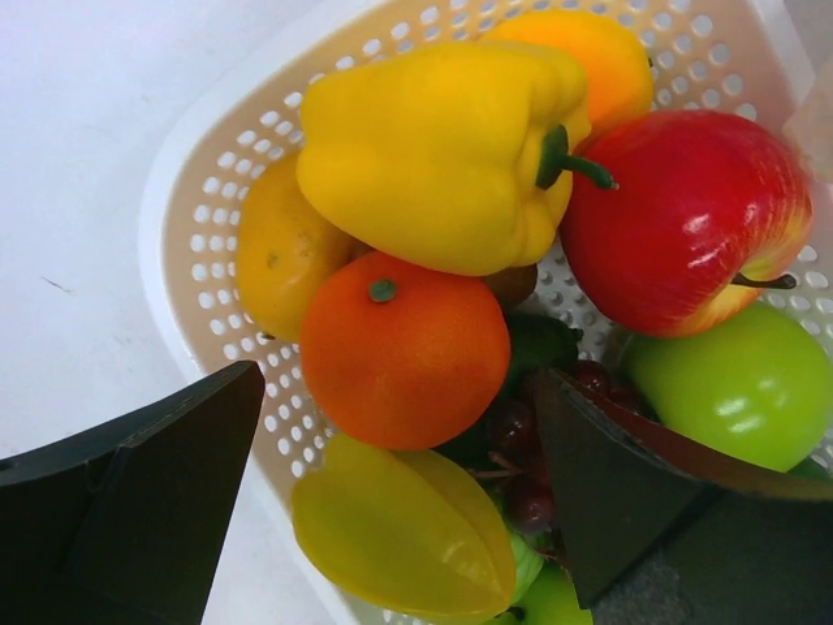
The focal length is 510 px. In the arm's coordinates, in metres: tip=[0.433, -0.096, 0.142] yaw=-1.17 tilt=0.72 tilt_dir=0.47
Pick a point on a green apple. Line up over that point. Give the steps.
Green apple: pixel (742, 384)
Where the gripper would land: (399, 368)
Error right in the image ≈ 0.126 m
Error up in the image ≈ -0.014 m
Image right, in the arm's axes = (cos(yaw), sin(yaw)) = (cos(-1.17), sin(-1.17)) = (0.390, -0.921)
Image up, in the arm's axes = (-sin(yaw), cos(yaw)) = (0.921, 0.390)
Move = error right × image right + error up × image up = 0.126 × (0.390, -0.921) + (-0.014) × (0.921, 0.390) = (0.036, -0.122) m
New position = tip + move = (0.433, -0.096) + (0.036, -0.122) = (0.469, -0.218) m
Distance to move = √(0.036² + (-0.122)²) = 0.127 m
Lined up before the move (within 0.02 m)? 0.127 ≥ 0.02, so no
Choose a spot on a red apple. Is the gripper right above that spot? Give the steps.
Red apple: pixel (683, 216)
Where the gripper would land: (399, 368)
Error right in the image ≈ 0.086 m
Error up in the image ≈ 0.047 m
Image right, in the arm's axes = (cos(yaw), sin(yaw)) = (cos(-1.17), sin(-1.17)) = (0.390, -0.921)
Image up, in the arm's axes = (-sin(yaw), cos(yaw)) = (0.921, 0.390)
Move = error right × image right + error up × image up = 0.086 × (0.390, -0.921) + 0.047 × (0.921, 0.390) = (0.077, -0.061) m
New position = tip + move = (0.433, -0.096) + (0.077, -0.061) = (0.510, -0.157) m
Distance to move = √(0.077² + (-0.061)²) = 0.098 m
Lined up (within 0.02 m)? 0.098 ≥ 0.02, so no
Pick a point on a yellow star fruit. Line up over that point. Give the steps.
Yellow star fruit: pixel (404, 541)
Where the gripper would land: (399, 368)
Error right in the image ≈ 0.002 m
Error up in the image ≈ -0.057 m
Image right, in the arm's axes = (cos(yaw), sin(yaw)) = (cos(-1.17), sin(-1.17)) = (0.390, -0.921)
Image up, in the arm's axes = (-sin(yaw), cos(yaw)) = (0.921, 0.390)
Move = error right × image right + error up × image up = 0.002 × (0.390, -0.921) + (-0.057) × (0.921, 0.390) = (-0.052, -0.024) m
New position = tip + move = (0.433, -0.096) + (-0.052, -0.024) = (0.381, -0.120) m
Distance to move = √((-0.052)² + (-0.024)²) = 0.057 m
Lined up before the move (within 0.02 m)? 0.057 ≥ 0.02, so no
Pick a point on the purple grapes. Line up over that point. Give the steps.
Purple grapes: pixel (521, 442)
Where the gripper would land: (399, 368)
Error right in the image ≈ 0.045 m
Error up in the image ≈ -0.038 m
Image right, in the arm's axes = (cos(yaw), sin(yaw)) = (cos(-1.17), sin(-1.17)) = (0.390, -0.921)
Image up, in the arm's axes = (-sin(yaw), cos(yaw)) = (0.921, 0.390)
Move = error right × image right + error up × image up = 0.045 × (0.390, -0.921) + (-0.038) × (0.921, 0.390) = (-0.017, -0.056) m
New position = tip + move = (0.433, -0.096) + (-0.017, -0.056) = (0.416, -0.152) m
Distance to move = √((-0.017)² + (-0.056)²) = 0.059 m
Lined up before the move (within 0.02 m)? 0.059 ≥ 0.02, so no
